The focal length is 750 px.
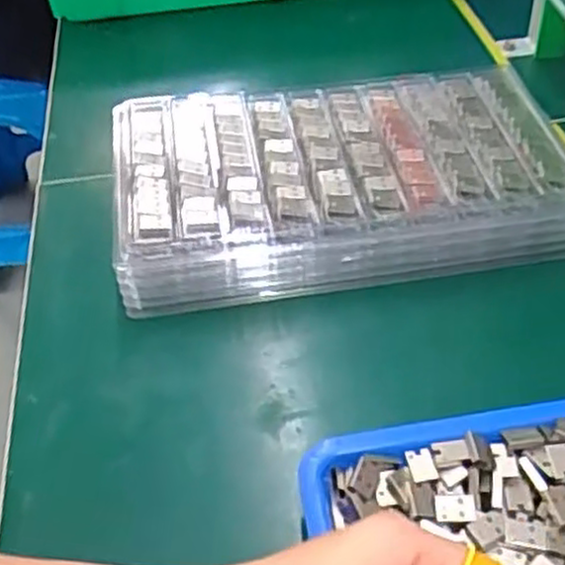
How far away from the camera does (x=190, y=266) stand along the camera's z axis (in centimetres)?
43.8

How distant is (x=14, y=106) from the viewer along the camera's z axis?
1.325 meters

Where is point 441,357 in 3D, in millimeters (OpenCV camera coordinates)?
(96, 45, 448)

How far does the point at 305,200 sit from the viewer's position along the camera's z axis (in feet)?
1.515

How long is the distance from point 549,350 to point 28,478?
1.010ft

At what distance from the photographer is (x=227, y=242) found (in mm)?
443

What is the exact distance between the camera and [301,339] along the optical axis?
1.472ft

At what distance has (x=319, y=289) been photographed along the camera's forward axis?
468mm

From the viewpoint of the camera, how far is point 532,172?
18.73 inches

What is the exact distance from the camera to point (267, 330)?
45.5 cm

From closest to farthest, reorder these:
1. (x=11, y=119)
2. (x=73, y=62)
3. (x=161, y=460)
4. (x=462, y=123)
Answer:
1. (x=161, y=460)
2. (x=462, y=123)
3. (x=73, y=62)
4. (x=11, y=119)

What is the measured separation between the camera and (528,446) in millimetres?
354

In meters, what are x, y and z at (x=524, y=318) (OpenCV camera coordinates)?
(0.152, 0.022, 0.466)

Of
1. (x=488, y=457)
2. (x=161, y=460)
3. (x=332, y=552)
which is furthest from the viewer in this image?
(x=161, y=460)

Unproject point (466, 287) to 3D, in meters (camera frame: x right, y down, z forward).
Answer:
(0.117, 0.003, 0.476)

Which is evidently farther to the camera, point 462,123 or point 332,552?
point 462,123

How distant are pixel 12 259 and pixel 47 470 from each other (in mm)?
1228

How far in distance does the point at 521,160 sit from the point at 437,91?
0.099m

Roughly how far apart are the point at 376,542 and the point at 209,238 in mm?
244

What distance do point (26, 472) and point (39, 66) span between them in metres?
0.980

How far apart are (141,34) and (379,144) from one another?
0.372m

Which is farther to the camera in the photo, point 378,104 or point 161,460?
point 378,104

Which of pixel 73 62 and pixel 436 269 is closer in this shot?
pixel 436 269
